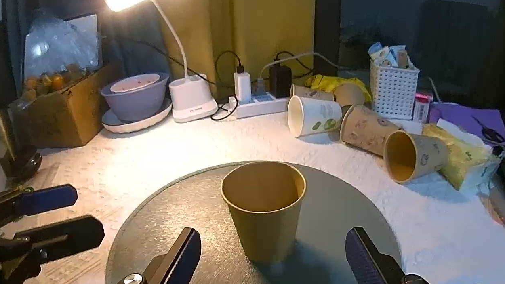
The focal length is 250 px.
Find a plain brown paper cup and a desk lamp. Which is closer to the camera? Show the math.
Plain brown paper cup: at (264, 194), depth ~ 24.0 cm
Desk lamp: at (192, 99), depth ~ 53.7 cm
Comparison: 24.0 < 53.7
Closer: plain brown paper cup
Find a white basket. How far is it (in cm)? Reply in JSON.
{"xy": [394, 86], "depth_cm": 46.9}
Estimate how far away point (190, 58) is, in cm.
51.4
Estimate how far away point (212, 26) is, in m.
0.480
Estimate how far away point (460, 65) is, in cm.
65.7
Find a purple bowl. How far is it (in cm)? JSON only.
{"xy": [135, 104], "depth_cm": 46.0}
